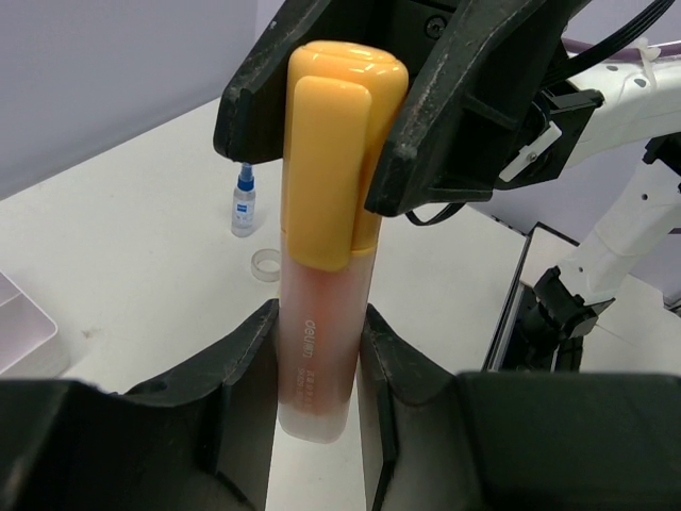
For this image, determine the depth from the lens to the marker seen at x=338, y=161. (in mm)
86 mm.
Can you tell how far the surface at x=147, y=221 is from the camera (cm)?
62.5 cm.
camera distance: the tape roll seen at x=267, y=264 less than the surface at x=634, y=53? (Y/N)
N.
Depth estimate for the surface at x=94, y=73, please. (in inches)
25.3 in.
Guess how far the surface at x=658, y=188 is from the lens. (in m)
0.403 m.
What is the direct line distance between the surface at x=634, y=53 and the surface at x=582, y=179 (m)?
0.555 m.
